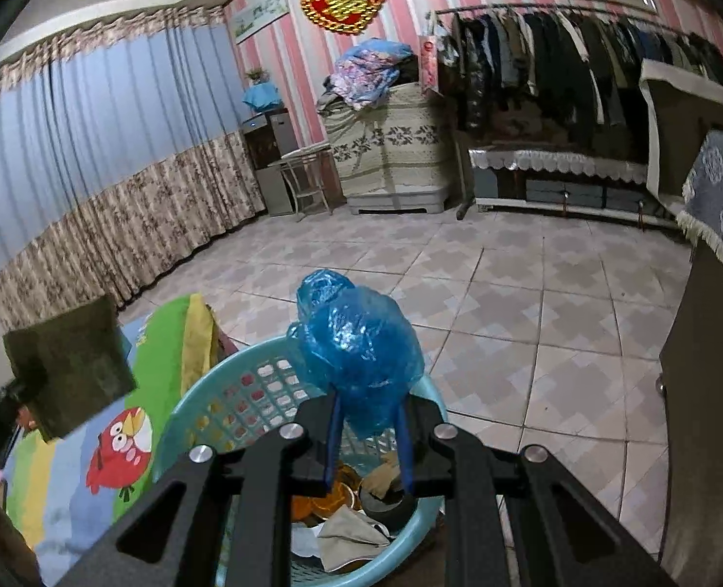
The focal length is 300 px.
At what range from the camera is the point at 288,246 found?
2008 mm

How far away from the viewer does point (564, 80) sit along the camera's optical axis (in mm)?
941

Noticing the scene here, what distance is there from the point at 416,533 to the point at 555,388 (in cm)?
75.0

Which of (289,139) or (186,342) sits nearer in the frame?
(186,342)

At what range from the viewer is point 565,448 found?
0.52 m

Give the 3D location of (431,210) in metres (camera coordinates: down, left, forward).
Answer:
(-0.553, -0.459, 1.898)

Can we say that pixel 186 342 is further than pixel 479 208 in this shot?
No

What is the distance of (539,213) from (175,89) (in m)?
3.16

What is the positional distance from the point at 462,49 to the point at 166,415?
1880 millimetres

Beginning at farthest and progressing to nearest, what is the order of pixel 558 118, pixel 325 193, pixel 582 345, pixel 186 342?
pixel 325 193 → pixel 558 118 → pixel 582 345 → pixel 186 342

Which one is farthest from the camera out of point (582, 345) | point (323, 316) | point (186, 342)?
point (582, 345)

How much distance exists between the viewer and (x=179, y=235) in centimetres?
233.6

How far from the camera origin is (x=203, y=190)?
2433 mm

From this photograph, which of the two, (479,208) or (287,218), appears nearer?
(479,208)

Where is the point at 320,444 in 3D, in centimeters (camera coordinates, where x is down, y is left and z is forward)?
(4.0, 1.1, 7.2)

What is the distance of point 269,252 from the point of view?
79.59 inches

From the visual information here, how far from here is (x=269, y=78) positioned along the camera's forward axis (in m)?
2.29

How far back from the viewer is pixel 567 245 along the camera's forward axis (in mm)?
1224

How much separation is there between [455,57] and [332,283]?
176.7 cm

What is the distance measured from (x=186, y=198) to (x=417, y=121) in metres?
2.08

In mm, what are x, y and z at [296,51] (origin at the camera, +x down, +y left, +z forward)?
(-2183, 596, 2004)

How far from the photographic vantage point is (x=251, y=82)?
7.523ft

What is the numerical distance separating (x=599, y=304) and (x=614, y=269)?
0.994ft
